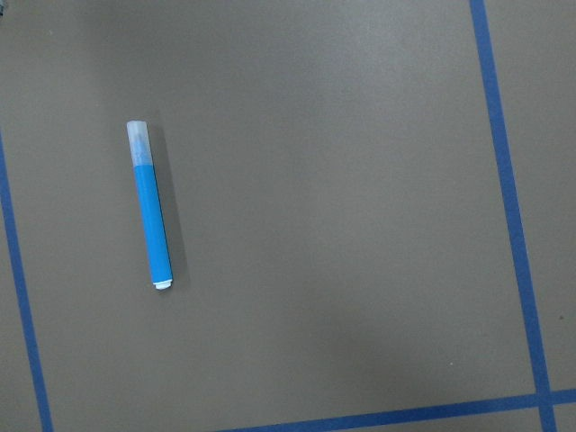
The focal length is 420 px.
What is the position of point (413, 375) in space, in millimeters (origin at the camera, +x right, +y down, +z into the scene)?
(94, 121, 312)

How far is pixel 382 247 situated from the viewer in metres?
0.32

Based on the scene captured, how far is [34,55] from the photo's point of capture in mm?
348

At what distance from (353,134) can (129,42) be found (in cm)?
19.7

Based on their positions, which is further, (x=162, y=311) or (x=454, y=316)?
(x=162, y=311)

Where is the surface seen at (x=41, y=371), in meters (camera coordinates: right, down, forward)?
(-0.208, 0.132, 0.349)

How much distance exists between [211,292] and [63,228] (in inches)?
5.37

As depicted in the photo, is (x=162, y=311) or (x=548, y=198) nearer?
(x=548, y=198)

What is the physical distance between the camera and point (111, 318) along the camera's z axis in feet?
1.12

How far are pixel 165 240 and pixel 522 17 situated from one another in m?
0.32

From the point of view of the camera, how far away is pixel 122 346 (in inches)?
13.40

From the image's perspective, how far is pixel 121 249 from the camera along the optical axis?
1.115 feet

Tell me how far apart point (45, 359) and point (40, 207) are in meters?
0.13

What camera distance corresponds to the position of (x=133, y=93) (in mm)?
338

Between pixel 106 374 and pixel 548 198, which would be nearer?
pixel 548 198

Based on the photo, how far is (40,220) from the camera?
0.35 meters

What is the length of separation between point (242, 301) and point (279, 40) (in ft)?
0.68

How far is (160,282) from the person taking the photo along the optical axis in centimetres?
32.3

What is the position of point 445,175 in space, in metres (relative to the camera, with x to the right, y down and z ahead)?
(0.117, -0.029, 0.309)

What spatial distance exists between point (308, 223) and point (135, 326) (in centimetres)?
16.5

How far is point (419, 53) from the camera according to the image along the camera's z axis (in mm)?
310
